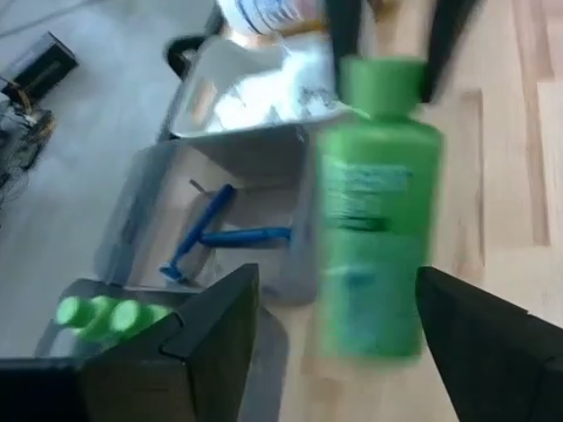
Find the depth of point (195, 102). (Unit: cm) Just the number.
41.2
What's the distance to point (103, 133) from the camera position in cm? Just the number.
234.1
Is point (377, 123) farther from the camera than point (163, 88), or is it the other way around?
point (163, 88)
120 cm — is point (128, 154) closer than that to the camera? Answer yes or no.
No.
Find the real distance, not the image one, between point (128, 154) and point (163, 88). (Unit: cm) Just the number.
45.9
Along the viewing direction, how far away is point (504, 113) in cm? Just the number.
31.2
